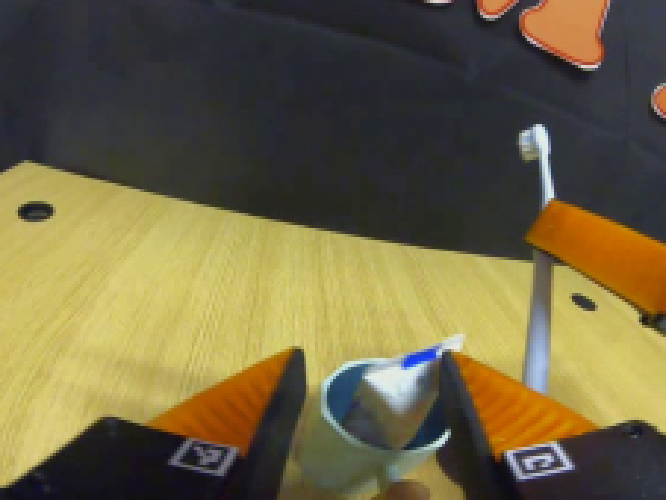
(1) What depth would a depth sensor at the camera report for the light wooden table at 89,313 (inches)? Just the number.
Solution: 12.1
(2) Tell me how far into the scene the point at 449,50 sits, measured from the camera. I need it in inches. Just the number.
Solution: 15.9
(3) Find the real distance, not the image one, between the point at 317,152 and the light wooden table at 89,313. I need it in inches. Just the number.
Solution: 14.4
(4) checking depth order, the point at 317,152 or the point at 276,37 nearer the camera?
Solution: point at 276,37
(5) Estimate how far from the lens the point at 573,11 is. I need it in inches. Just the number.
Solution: 13.5
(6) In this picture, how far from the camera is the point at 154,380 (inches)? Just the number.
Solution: 10.7
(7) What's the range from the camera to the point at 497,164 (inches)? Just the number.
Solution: 19.8
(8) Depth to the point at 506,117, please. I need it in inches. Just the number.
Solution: 18.0
